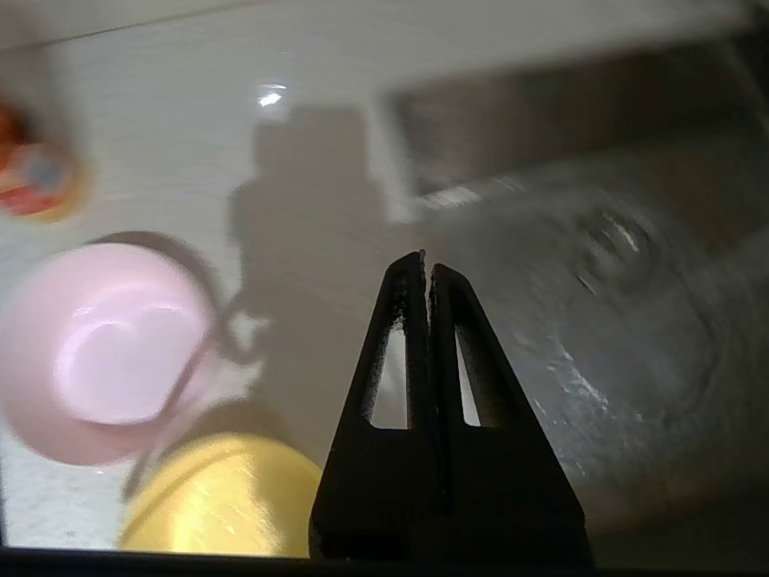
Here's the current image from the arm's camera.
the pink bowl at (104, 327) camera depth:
32 cm
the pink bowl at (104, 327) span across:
12 cm
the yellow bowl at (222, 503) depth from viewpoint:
30 cm
